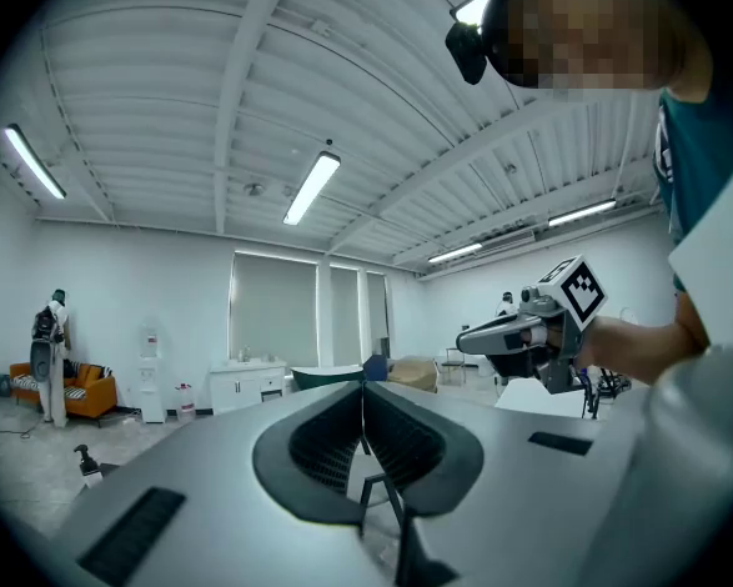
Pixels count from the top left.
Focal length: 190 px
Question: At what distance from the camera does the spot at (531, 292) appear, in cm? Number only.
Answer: 21.5

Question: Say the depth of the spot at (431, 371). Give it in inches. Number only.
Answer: 112.4

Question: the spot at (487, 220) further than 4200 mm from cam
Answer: No

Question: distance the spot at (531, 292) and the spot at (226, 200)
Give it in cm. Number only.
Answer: 302.4

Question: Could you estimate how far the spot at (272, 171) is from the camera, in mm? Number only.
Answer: 1726

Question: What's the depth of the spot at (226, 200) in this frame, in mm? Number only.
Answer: 2010

